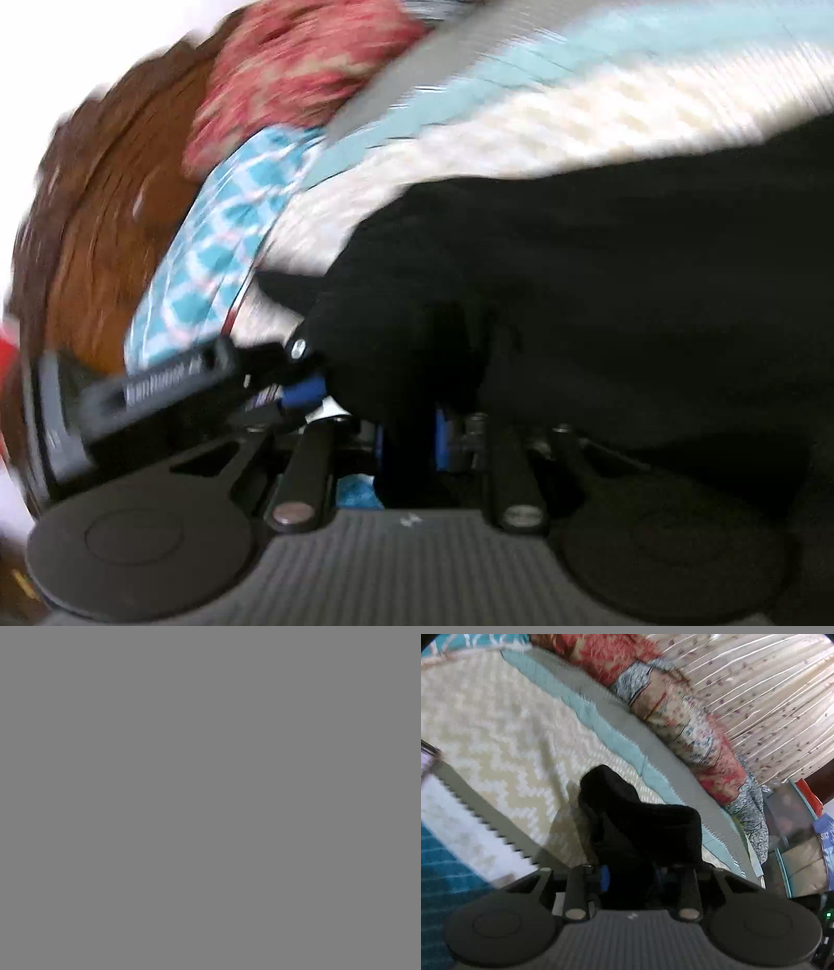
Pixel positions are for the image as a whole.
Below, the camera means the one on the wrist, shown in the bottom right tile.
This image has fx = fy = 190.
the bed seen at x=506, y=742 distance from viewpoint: 177 mm.
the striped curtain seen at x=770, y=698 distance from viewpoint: 884 mm.
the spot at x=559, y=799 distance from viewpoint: 199 mm.
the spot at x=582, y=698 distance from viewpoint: 366 mm.
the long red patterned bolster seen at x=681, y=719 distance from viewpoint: 546 mm.
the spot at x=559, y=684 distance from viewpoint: 330 mm.
